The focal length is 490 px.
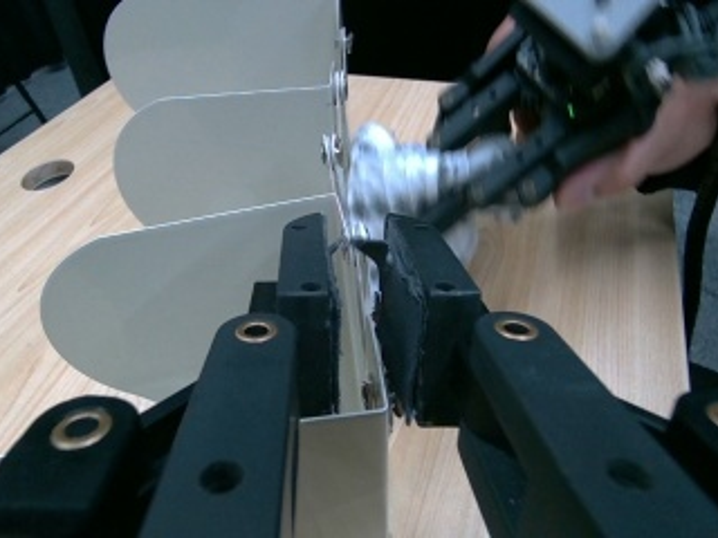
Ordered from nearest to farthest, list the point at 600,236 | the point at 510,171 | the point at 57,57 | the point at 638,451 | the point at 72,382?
the point at 638,451, the point at 510,171, the point at 72,382, the point at 600,236, the point at 57,57

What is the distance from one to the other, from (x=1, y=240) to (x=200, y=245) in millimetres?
352

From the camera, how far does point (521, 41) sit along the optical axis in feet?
0.738

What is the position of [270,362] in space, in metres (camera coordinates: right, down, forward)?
(-0.012, 0.012, 0.063)

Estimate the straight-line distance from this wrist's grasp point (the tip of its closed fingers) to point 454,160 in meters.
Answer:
0.137

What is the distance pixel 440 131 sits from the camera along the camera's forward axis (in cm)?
23.9

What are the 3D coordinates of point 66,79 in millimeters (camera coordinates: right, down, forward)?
(-1355, -879, 2146)

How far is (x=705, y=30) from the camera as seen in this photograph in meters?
0.169

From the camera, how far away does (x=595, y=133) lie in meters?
0.211

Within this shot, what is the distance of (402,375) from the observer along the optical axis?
8.7 cm

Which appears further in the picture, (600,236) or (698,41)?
(600,236)

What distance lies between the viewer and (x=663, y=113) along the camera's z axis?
0.740ft

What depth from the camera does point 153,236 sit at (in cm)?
12.1

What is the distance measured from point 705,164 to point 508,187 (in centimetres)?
12.5

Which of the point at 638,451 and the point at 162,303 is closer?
the point at 638,451

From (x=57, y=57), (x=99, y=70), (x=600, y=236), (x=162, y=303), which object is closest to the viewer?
(x=162, y=303)

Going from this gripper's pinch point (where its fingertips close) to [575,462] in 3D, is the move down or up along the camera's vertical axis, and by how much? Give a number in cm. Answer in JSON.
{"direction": "down", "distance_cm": 1.7}

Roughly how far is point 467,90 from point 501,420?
0.671 ft

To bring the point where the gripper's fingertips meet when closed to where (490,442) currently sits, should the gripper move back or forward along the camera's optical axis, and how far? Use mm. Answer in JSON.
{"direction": "back", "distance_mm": 40}

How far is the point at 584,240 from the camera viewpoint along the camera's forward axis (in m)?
0.341

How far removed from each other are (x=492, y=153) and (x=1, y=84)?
2444 millimetres

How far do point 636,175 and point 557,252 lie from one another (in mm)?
115

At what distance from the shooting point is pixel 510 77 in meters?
0.229

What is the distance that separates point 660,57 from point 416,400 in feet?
0.500

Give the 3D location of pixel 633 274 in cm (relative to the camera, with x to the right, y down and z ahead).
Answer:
(17.2, 0.4, 31.9)

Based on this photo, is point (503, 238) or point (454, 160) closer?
point (454, 160)

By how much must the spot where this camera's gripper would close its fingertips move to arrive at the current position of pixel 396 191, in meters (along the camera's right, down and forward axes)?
(0.015, -0.038, 0.114)
